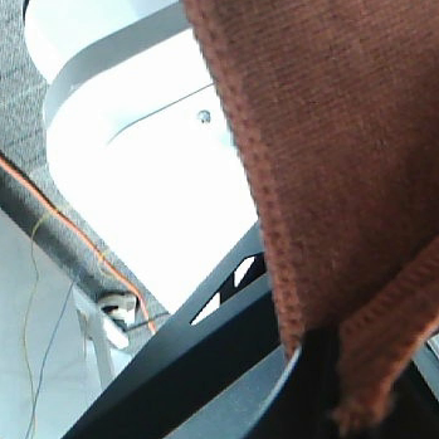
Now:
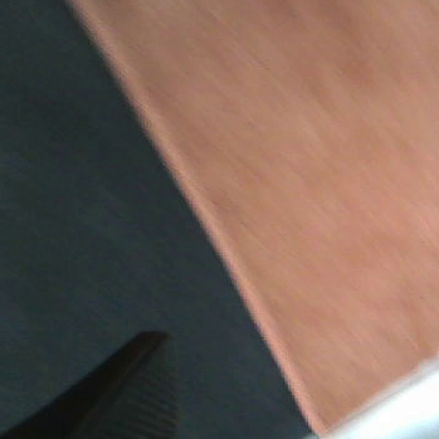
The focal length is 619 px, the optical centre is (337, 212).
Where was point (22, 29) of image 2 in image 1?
out of view
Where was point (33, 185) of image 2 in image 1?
out of view
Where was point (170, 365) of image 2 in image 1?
on the gripper
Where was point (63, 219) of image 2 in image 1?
out of view
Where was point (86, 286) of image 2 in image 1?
out of view
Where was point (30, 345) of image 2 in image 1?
out of view
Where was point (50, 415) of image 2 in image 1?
on the gripper
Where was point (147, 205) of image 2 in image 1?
out of view
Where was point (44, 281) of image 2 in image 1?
out of view
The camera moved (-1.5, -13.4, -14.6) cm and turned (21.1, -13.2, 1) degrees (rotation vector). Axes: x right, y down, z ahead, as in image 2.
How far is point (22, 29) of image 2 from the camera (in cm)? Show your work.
Match in image 1: out of view, so can't triangulate
Estimated depth ≈ 19.5 cm
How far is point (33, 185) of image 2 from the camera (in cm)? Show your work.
Match in image 1: out of view, so can't triangulate
Estimated depth ≈ 21.1 cm
